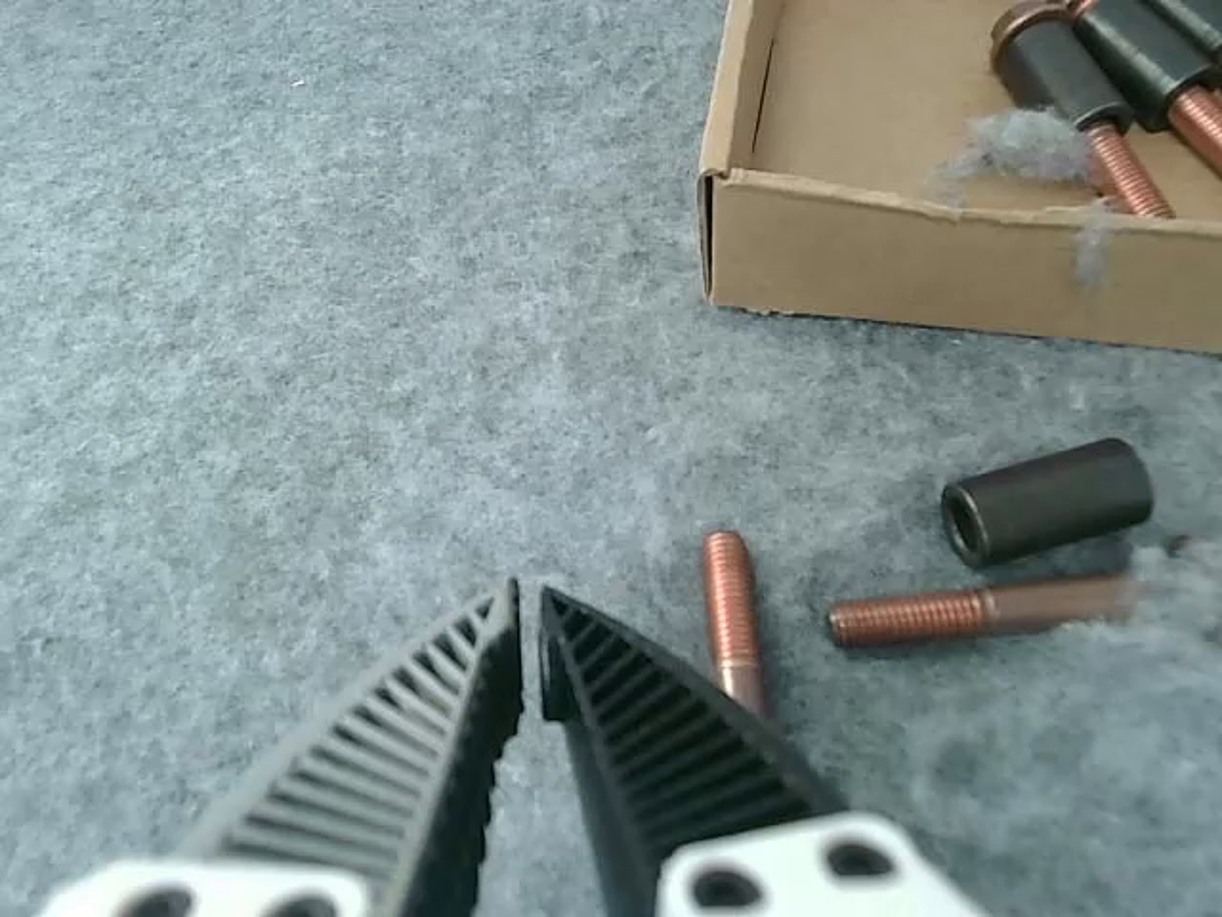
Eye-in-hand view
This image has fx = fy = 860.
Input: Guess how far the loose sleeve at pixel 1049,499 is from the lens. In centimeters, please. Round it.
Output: 16
